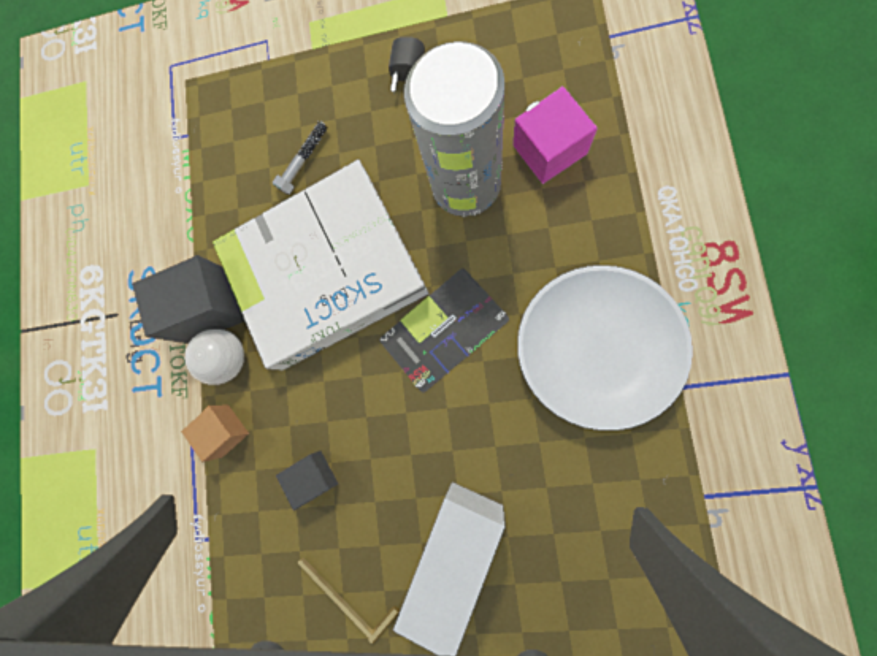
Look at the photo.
Work out how the tool tip must move in its own frame to touch the block at column 451, row 571. Right by 1.1 in / down by 5.7 in / forward by 6.1 in.
The box at column 317, row 268: nearer than 20 in to the end effector's fingertips? Yep.
What distance along the pointing axis separates the jaws from the bowl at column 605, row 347? 9.3 in.
whats the distance to the ball from the gripper fingers 11.2 in.
Ignoring left-right and up-down, how far ahead of the fingers along the gripper's axis is the block at column 306, row 479? 8.5 in.
I want to point straight at the can. In my camera view, up or down? Up.
Sideways, where's the block at column 306, row 479 compared to the fingertips? Left by 2.8 in.
How far does the hand need to go straight ahead to be even with the can? 6.8 in.
